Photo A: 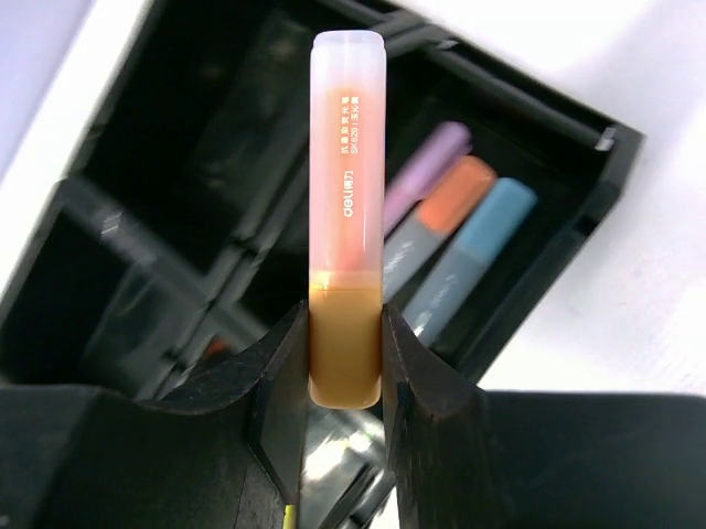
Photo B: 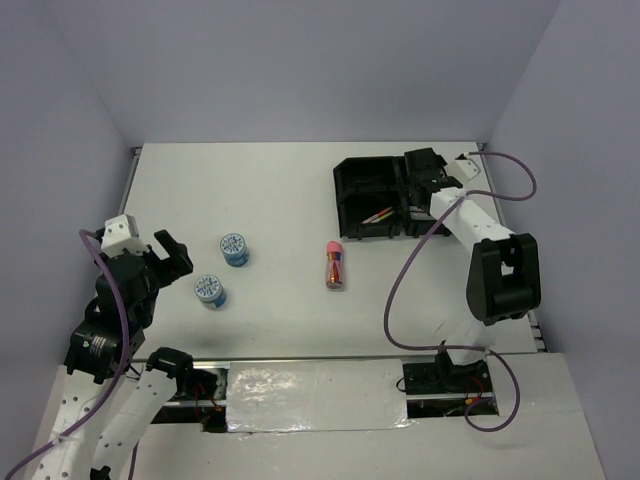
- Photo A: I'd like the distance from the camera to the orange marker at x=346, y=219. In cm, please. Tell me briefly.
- Looks like 13.6cm.
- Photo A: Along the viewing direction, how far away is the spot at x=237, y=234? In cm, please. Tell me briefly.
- 20.3cm or so.
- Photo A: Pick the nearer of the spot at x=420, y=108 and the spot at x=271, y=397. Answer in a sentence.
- The spot at x=271, y=397 is closest.
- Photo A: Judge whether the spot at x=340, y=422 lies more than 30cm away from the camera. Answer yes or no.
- no
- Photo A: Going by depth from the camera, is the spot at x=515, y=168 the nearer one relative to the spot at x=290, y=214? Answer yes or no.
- no
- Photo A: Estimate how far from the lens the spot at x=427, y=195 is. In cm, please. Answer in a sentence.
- It's 23.7cm away.
